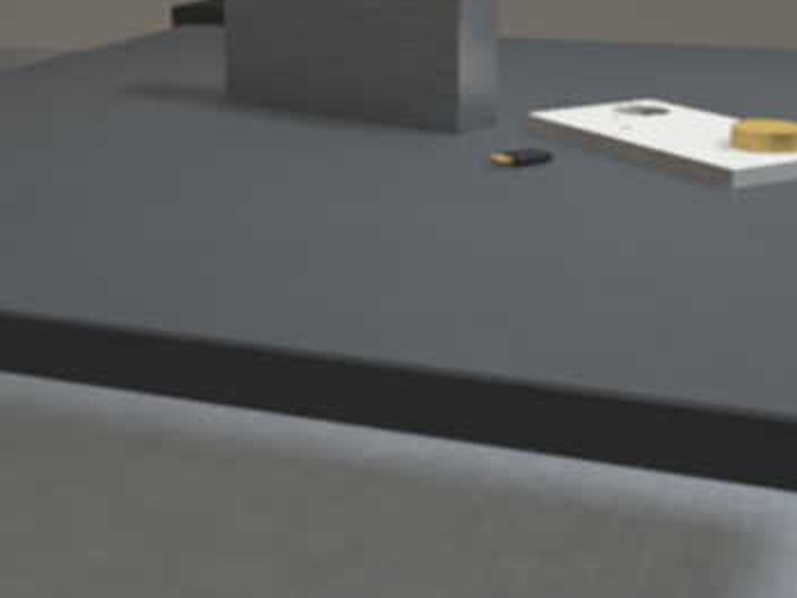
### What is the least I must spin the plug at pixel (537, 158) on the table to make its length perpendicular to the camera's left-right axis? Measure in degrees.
57

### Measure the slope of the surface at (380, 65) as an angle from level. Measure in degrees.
90

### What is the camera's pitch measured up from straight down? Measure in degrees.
72

